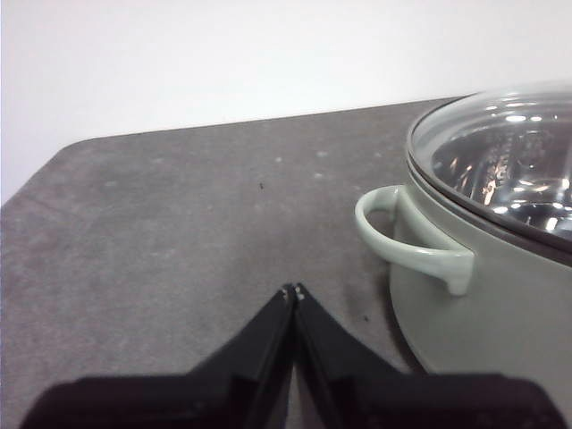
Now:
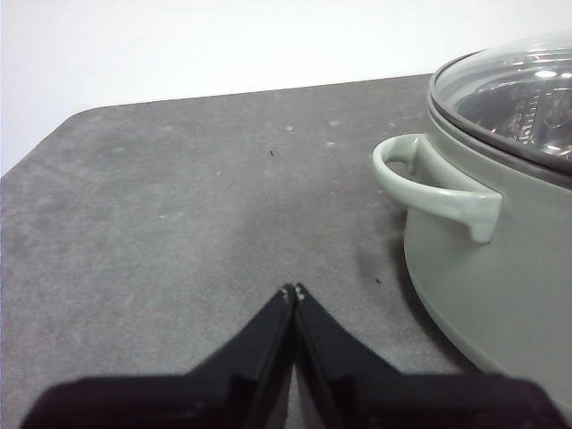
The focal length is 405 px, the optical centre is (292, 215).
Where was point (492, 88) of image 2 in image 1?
[464, 135]
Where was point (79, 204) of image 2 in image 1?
[71, 242]
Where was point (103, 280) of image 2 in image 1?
[97, 322]
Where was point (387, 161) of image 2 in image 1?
[369, 212]
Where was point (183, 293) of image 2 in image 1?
[176, 335]
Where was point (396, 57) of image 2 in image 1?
[380, 86]
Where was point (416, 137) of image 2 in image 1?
[395, 188]
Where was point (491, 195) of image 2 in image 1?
[464, 253]
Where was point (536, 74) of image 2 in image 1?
[507, 119]
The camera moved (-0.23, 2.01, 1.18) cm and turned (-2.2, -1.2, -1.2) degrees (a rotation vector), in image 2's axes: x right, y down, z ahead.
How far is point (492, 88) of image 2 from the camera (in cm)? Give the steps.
In image 1: (464, 135)
Lens distortion: small
With the camera's turn undone = (464, 135) rotated by (2.2, 1.2, 1.2) degrees = (477, 122)
Disparity in y = 122 - 88 = 34 px
Pixels from centre = 122 - 215 = -93 px
Depth = (focal length * move down - pixels from centre * move ahead) / disparity = (405 * 2.01 - (-93) * 1.18) / 34 = (814.05 - (-109.74)) / 34 = 923.79 / 34 = 27.2 cm
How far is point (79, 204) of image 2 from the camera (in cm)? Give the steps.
In image 1: (71, 242)
Lens distortion: small
With the camera's turn undone = (71, 242) rotated by (2.2, 1.2, 1.2) degrees = (82, 222)
Disparity in y = 222 - 204 = 18 px
Pixels from centre = 222 - 215 = 7 px
Depth = (focal length * move down - pixels from centre * move ahead) / disparity = (405 * 2.01 - 7 * 1.18) / 18 = (814.05 - 8.26) / 18 = 805.79 / 18 = 44.8 cm
